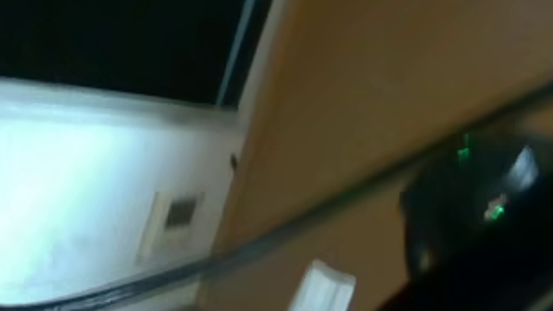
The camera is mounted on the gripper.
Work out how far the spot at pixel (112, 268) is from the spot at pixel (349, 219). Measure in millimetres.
Around 414 mm
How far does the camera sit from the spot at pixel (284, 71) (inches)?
Around 43.1 in
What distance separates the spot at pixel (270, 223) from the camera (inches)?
Around 44.0 in
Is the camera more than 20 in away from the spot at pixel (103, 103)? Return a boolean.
True
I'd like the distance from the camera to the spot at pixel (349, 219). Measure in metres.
Around 1.044 m
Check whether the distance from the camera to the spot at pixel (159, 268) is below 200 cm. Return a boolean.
True
